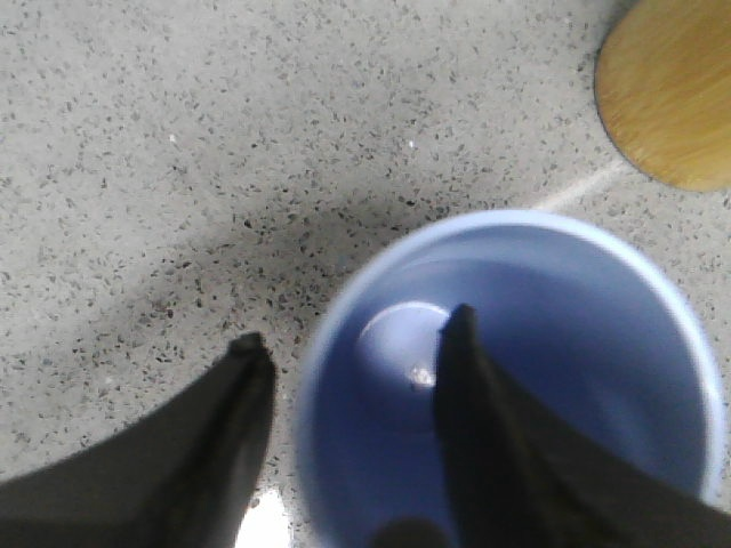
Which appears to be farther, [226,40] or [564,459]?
[226,40]

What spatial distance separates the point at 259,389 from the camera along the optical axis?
108 millimetres

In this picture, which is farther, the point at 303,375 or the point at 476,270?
the point at 476,270

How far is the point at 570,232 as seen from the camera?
0.105 m

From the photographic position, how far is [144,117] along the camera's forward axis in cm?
20.9

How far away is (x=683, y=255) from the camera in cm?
21.6

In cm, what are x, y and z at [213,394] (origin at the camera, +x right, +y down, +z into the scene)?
(-2.5, 2.4, 9.3)

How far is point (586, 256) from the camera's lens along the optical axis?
4.34 inches

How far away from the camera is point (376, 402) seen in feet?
0.646

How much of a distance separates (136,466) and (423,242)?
0.061m

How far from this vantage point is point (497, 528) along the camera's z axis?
0.087 metres

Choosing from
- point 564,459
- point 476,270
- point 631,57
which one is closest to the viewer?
point 564,459

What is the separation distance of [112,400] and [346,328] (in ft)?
0.278

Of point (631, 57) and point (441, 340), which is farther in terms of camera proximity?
point (631, 57)

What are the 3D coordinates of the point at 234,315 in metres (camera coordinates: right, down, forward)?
(-0.047, 0.024, 0.202)

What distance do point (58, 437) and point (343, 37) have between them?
0.582 feet

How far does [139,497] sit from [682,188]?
0.722ft

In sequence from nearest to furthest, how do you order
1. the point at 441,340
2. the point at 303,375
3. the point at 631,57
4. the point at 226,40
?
1. the point at 303,375
2. the point at 441,340
3. the point at 631,57
4. the point at 226,40

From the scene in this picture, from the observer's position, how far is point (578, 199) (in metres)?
0.216

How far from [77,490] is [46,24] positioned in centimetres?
20.2

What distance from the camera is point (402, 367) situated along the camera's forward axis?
0.658 ft

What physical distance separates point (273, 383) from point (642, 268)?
0.076m

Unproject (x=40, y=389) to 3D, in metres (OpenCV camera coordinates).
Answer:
(-0.112, 0.049, 0.194)
